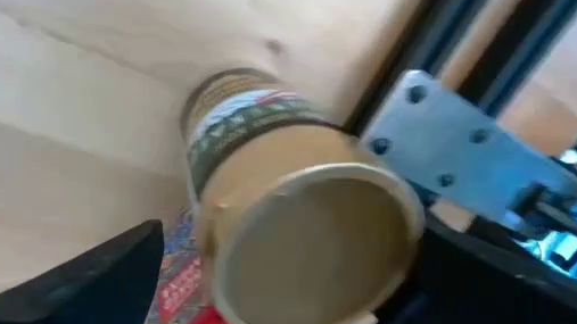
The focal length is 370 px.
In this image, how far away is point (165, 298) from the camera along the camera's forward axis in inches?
6.71

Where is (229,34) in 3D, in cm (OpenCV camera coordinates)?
(-2.8, -5.9, 17.2)

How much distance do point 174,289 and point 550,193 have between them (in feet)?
0.791

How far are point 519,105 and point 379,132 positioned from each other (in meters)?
0.100

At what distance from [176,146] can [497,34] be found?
0.180 metres

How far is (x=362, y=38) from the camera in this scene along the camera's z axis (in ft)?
0.632

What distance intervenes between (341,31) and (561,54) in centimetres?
13.4

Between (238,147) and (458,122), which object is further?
(458,122)

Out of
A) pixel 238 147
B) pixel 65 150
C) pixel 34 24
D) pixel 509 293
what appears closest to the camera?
pixel 509 293

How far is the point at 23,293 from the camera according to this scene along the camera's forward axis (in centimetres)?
5.9

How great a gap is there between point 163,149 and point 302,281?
0.113m

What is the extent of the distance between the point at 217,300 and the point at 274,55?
126 mm

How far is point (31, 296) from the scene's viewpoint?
58 millimetres

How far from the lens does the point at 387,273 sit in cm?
11.2

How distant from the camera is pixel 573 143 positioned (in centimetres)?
26.5

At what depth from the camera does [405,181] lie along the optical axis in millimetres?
207

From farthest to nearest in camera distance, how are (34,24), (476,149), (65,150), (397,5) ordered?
1. (476,149)
2. (397,5)
3. (65,150)
4. (34,24)

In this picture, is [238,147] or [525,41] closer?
[238,147]

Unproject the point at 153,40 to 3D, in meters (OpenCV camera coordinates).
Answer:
(-0.060, -0.054, 0.162)

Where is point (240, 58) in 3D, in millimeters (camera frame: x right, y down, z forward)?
(-23, -49, 178)

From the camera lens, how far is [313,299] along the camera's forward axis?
107 millimetres

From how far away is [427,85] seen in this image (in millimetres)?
192
